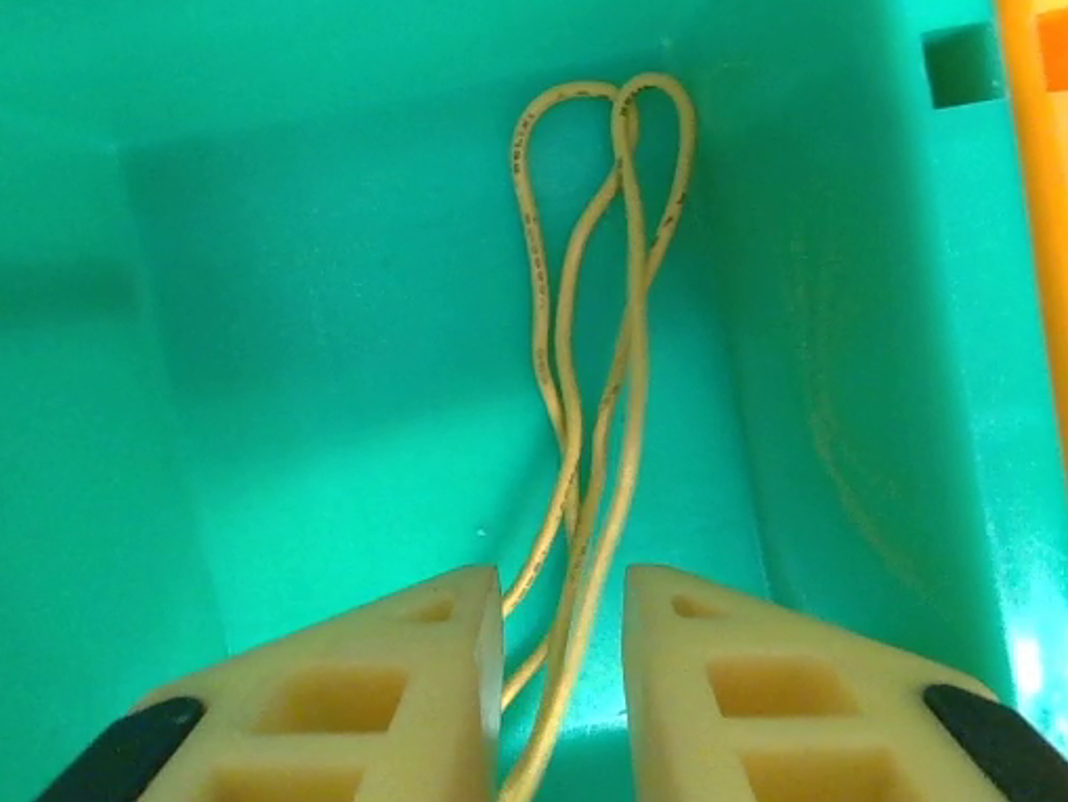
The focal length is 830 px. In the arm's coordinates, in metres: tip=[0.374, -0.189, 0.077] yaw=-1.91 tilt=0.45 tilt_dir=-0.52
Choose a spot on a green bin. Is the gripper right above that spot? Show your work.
Green bin: pixel (296, 11)
Where the gripper would land: (537, 495)
Error right in the image ~ -0.029 m
Error up in the image ~ 0.068 m
Image right, in the arm's axes = (cos(yaw), sin(yaw)) = (cos(-1.91), sin(-1.91)) = (-0.333, -0.943)
Image up, in the arm's axes = (-sin(yaw), cos(yaw)) = (0.943, -0.333)
Move = error right * image right + error up * image up = -0.029 * (-0.333, -0.943) + 0.068 * (0.943, -0.333) = (0.074, 0.005) m
Goal = tip + move = (0.374, -0.189) + (0.074, 0.005) = (0.448, -0.184) m
Distance to move = sqrt(0.074**2 + 0.005**2) = 0.074 m
Lined up (within 0.02 m)? 0.074 >= 0.02, so no
